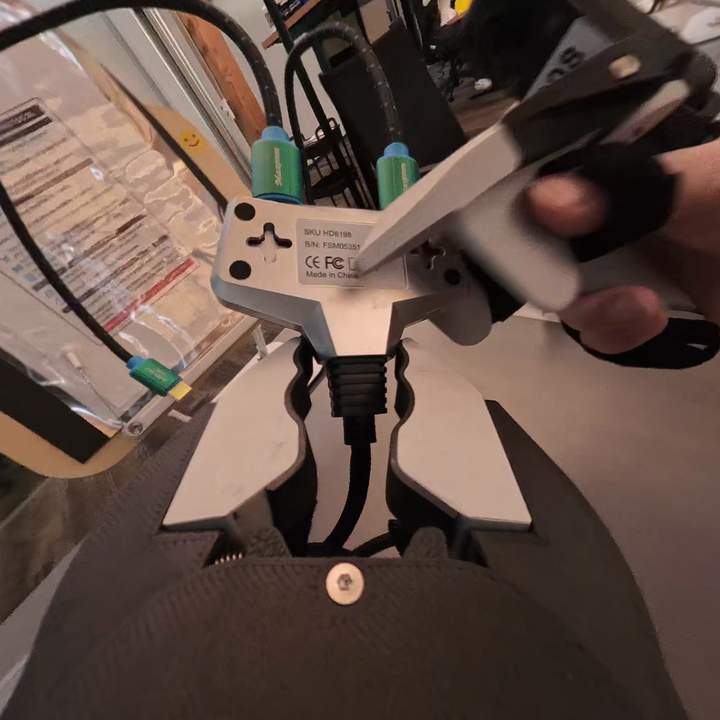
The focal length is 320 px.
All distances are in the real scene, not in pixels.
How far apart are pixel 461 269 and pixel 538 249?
3.1 cm

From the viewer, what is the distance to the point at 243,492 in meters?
0.067

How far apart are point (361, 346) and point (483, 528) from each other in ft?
0.224

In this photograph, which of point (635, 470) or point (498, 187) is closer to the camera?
point (498, 187)

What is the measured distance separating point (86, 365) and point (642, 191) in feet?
1.293

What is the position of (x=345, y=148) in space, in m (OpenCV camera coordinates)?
(-0.105, -1.487, 2.249)

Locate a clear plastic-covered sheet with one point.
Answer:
[79,213]

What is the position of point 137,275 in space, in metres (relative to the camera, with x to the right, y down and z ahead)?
(-0.221, -0.083, 0.312)

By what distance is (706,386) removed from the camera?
0.824 ft

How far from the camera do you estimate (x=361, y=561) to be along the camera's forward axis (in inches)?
2.07

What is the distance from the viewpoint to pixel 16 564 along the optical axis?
1672 millimetres

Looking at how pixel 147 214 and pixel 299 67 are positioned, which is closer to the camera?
pixel 147 214

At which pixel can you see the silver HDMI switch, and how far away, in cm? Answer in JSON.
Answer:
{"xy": [288, 279], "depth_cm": 11.1}

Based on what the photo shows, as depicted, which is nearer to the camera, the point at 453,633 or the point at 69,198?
the point at 453,633

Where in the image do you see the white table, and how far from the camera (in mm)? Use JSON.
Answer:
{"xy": [591, 455], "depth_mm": 252}

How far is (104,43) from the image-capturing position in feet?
9.157

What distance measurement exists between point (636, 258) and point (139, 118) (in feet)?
1.395

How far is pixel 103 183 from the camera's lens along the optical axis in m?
0.298

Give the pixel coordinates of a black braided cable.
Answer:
(26, 238)

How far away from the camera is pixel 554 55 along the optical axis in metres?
0.148

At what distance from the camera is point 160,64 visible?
119.99 inches
